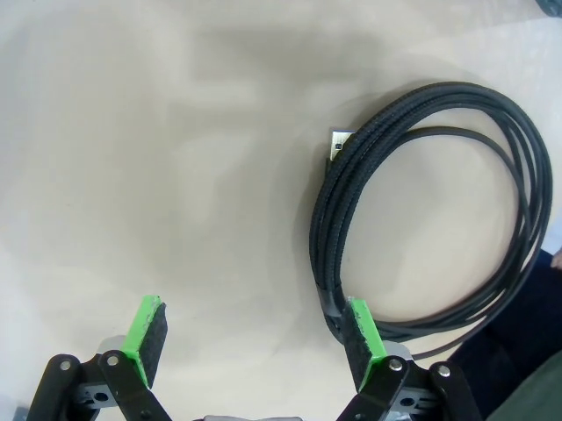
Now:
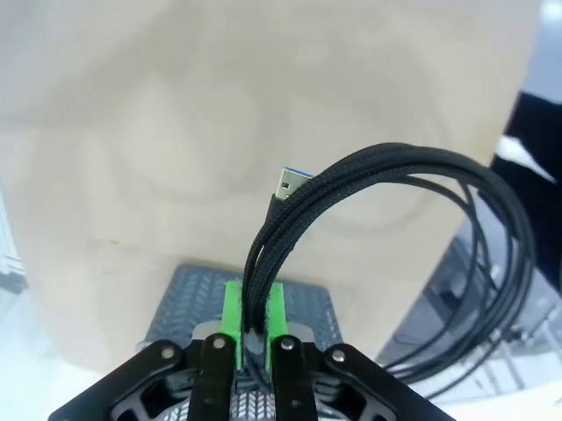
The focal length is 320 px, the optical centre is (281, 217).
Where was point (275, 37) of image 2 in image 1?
[159, 187]
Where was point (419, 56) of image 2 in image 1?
[402, 262]
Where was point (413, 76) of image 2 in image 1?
[380, 289]
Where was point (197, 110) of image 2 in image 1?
[24, 267]
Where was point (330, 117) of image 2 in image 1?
[229, 330]
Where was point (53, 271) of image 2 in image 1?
out of view
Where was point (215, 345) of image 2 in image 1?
on the gripper
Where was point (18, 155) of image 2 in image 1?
out of view
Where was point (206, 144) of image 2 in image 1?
[39, 314]
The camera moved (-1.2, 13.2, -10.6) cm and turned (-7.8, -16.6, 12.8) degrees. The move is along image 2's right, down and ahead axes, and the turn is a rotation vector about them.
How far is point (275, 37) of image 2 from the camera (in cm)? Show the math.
In image 1: (159, 187)
Lens distortion: too large to triangulate
Estimated depth ≈ 24.6 cm
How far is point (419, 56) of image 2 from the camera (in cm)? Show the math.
In image 1: (402, 262)
Lens distortion: too large to triangulate
Estimated depth ≈ 25.1 cm
